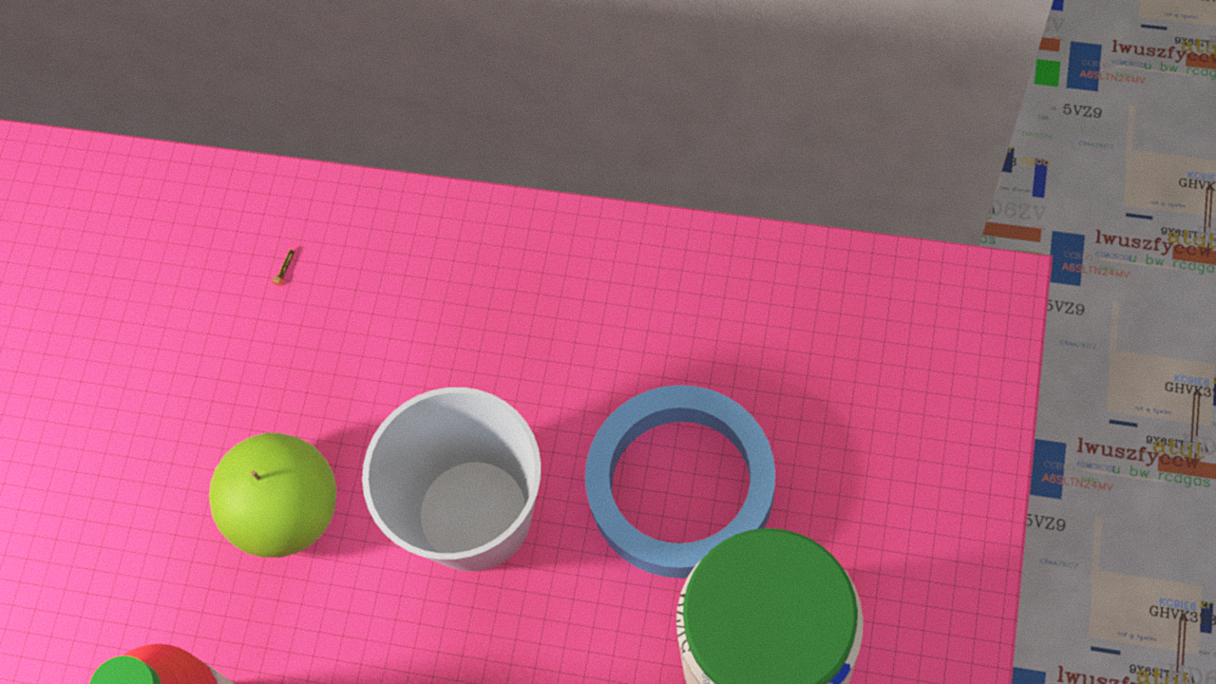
Prompt: distance from camera to the surface at 1192,133?
Response: About 1.846 meters.

Prompt: Estimate the distance between the camera and the jar @ 769,613.
Response: About 0.798 meters.

Prompt: What is the range offset of the cup @ 454,478 behind the surface at 746,577?
Response: About 0.150 meters.

Prompt: what depth is the bolt @ 283,268 at
Response: About 1.010 meters.

Prompt: Estimate the camera's range to the surface at 379,364.
Response: About 0.988 meters.

